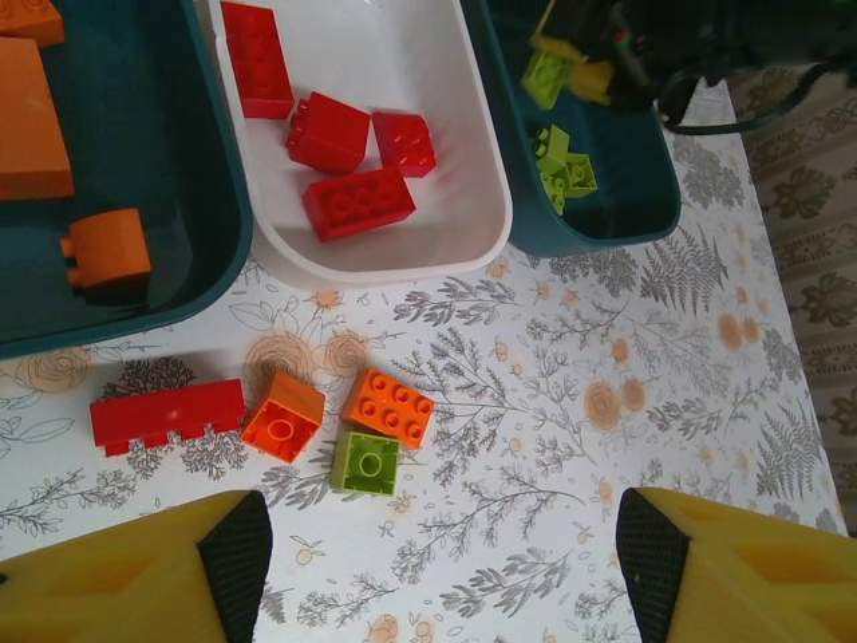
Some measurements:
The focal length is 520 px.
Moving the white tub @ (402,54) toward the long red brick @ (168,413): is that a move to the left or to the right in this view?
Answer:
left
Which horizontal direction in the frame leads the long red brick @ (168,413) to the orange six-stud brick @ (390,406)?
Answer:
right
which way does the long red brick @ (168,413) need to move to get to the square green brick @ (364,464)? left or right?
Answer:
right
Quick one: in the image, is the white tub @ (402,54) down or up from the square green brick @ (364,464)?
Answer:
up
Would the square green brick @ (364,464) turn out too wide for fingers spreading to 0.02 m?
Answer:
yes
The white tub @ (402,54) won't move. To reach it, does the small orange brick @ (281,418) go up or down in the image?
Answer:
up
